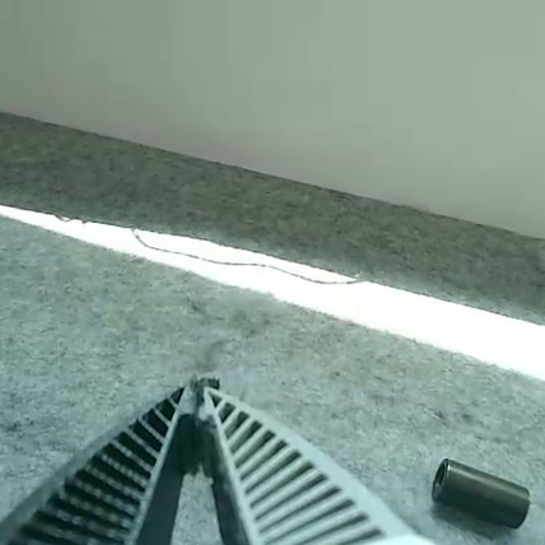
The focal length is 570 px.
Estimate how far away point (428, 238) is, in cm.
42.2
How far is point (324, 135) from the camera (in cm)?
44.7
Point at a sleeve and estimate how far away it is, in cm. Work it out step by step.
Position in the image: (480, 492)
Edge pixels: (473, 516), (488, 474)
Size in the image = √((488 − 473)² + (516 − 474)²) = 45 px
Physical size ≈ 1.9 cm
Depth = focal length × physical size ÷ size in the image = 570 × 1.9 ÷ 45 = 24.1 cm
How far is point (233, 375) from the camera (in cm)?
29.1
